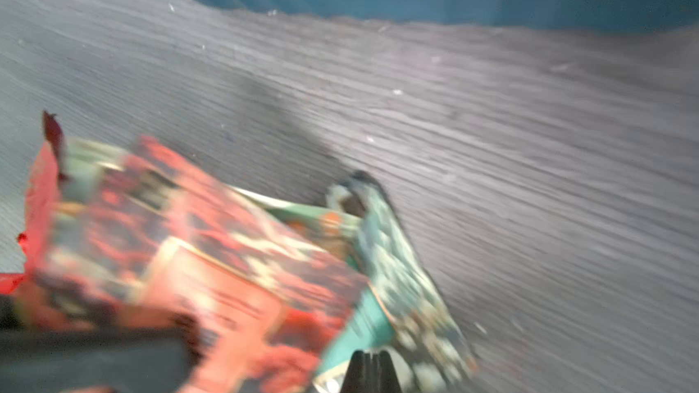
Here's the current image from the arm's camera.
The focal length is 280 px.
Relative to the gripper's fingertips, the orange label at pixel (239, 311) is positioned 1.7 inches left, 1.0 inches up and 0.1 inches back.
